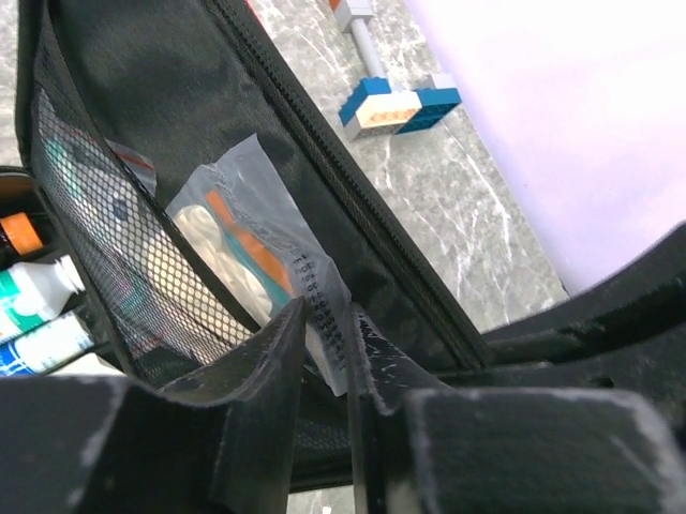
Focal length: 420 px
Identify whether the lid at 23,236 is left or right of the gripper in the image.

left

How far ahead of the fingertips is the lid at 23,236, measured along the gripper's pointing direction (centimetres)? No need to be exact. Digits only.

12

